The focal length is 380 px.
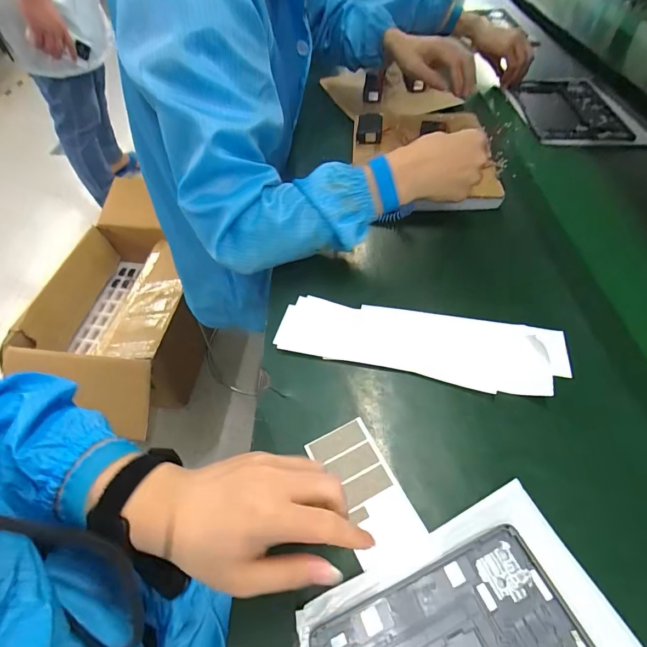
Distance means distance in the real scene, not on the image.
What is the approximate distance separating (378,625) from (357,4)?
35.22 inches

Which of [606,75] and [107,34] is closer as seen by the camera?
[606,75]

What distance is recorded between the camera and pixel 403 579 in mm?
270

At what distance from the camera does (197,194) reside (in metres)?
0.41

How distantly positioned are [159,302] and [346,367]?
2.812 ft

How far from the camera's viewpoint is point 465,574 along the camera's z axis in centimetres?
27.1

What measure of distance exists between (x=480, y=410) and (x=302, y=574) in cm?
21.2

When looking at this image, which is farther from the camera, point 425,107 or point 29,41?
point 29,41

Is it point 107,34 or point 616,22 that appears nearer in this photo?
point 616,22

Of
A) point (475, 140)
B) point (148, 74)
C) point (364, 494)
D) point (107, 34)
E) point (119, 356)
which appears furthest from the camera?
point (107, 34)

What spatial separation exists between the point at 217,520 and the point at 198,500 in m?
0.02

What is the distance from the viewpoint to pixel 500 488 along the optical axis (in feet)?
1.00

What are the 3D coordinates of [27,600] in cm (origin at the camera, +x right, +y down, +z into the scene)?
(-15.0, 14.0, 19.3)

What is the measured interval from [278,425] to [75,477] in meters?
0.16

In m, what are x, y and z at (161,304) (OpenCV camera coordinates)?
(-0.461, -0.054, 1.080)

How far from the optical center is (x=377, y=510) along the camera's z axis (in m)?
0.30

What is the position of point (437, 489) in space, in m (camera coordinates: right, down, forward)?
(0.094, 0.136, 0.311)

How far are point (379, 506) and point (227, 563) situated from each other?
0.425ft

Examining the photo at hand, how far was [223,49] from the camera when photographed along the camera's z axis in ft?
1.24

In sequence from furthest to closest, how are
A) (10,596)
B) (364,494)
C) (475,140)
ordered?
(475,140) > (364,494) > (10,596)

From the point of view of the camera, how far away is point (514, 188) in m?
0.53

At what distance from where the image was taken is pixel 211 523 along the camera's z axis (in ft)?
0.74

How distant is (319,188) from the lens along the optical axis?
16.15 inches
